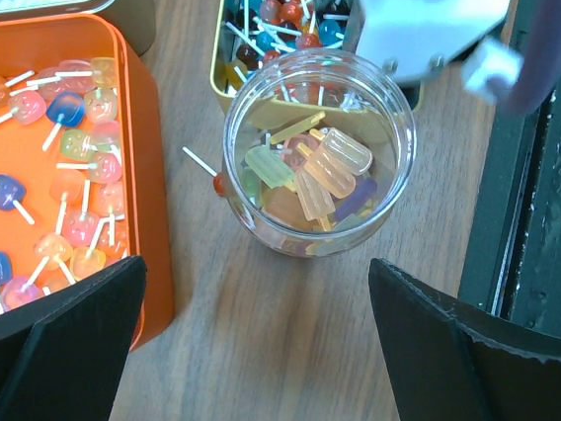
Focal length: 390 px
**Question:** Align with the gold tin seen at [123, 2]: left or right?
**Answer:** Left.

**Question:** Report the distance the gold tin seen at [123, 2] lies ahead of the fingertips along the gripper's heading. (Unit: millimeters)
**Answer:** About 153 mm.

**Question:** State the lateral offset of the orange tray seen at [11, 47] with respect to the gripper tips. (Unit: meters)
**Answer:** Left 0.15 m.

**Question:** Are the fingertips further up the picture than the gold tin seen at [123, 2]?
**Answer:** No.

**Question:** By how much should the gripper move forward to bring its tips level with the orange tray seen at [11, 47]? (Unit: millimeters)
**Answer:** About 141 mm.

